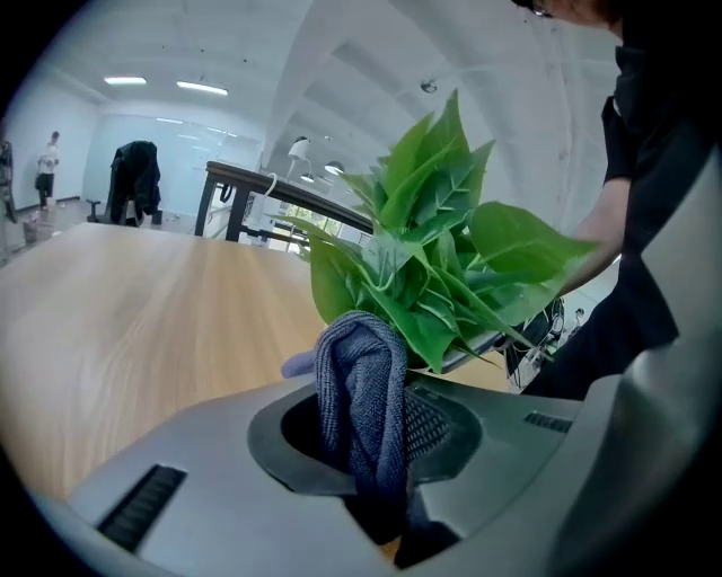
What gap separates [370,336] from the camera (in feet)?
0.291

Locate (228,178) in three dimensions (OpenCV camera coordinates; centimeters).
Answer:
(-53.3, -44.8, 51.7)

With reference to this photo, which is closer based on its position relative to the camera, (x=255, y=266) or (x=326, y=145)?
(x=255, y=266)

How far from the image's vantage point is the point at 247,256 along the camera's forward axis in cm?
46.7

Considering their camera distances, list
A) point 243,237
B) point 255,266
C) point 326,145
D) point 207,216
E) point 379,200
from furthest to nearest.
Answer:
1. point 326,145
2. point 243,237
3. point 207,216
4. point 255,266
5. point 379,200

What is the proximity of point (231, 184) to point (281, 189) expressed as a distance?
0.214 metres

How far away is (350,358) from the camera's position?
8.7 cm

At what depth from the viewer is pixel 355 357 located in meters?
0.087

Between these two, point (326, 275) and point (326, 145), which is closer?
point (326, 275)

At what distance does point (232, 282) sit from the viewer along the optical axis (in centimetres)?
30.6

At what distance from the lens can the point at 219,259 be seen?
36.3cm

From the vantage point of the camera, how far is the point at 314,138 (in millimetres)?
3722

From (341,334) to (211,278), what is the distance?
34.4 cm

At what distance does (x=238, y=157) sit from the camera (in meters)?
3.078

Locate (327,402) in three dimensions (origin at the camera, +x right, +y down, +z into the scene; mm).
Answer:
(-16, 57, 76)

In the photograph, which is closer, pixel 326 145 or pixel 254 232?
pixel 254 232

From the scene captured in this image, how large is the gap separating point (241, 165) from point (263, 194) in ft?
14.950

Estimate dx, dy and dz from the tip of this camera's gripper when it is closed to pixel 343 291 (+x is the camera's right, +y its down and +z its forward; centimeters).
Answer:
(-2.0, -5.2, 0.9)

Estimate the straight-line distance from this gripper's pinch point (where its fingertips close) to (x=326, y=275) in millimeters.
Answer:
71

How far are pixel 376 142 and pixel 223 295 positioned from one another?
4.896 meters

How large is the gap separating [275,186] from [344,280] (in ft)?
2.490

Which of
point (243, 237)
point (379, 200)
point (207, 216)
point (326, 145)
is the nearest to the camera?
point (379, 200)

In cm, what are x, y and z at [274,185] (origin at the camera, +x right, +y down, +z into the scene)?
(-36.4, -44.3, 62.0)

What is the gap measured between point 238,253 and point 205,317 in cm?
34.3

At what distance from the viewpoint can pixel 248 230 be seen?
673 mm
